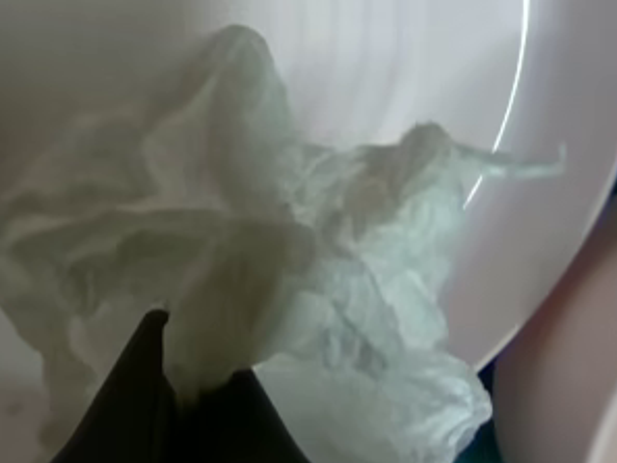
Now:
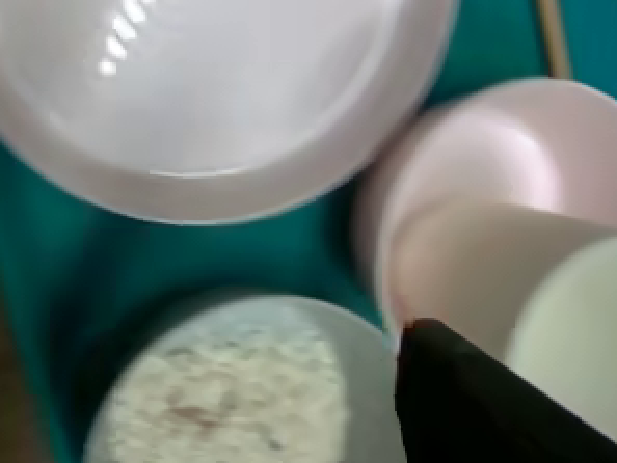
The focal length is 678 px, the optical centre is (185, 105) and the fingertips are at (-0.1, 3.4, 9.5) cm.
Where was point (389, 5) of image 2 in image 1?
[533, 26]
